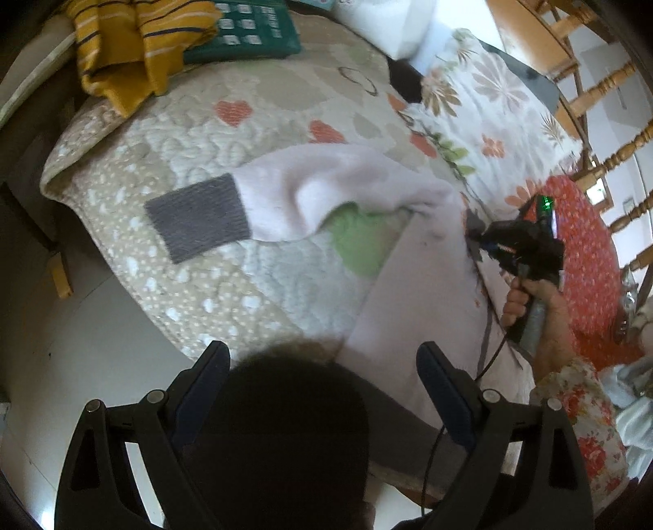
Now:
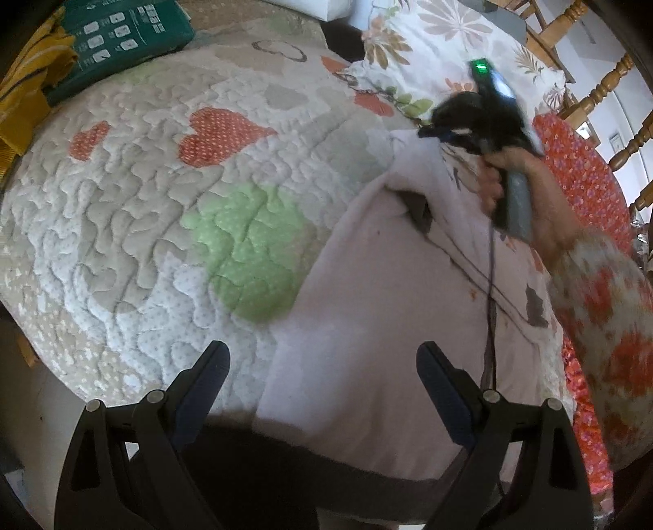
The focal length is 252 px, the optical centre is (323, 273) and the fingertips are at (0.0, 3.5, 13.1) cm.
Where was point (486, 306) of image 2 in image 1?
[485, 314]
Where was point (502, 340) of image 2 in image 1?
[494, 346]
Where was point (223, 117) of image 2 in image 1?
[330, 132]
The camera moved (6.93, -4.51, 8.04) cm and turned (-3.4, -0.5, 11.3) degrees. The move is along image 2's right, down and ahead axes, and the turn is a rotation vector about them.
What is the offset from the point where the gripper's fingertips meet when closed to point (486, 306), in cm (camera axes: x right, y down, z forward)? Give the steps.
Match in image 1: (485, 314)
Lens distortion: too large to triangulate
Depth ≈ 26.0 cm
Right of the camera ≈ 20.0 cm
Down from the camera ≈ 4.0 cm
From the fingertips = (right, down, depth) - fingertips = (20.0, 4.0, 26.0) - (0.0, 3.5, 13.1) = (20.0, 0.5, 12.9) cm
If I closed now, would that point be between the fingertips? no
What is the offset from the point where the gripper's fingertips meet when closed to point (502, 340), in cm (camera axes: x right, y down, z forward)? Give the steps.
Match in image 1: (494, 346)
Lens distortion: too large to triangulate
Depth ≈ 25.1 cm
Right of the camera ≈ 22.6 cm
Down from the camera ≈ 8.4 cm
From the fingertips = (right, down, depth) - fingertips = (22.6, 8.4, 25.1) - (0.0, 3.5, 13.1) = (22.6, 4.9, 12.0) cm
If I closed now, would that point be between the fingertips? no
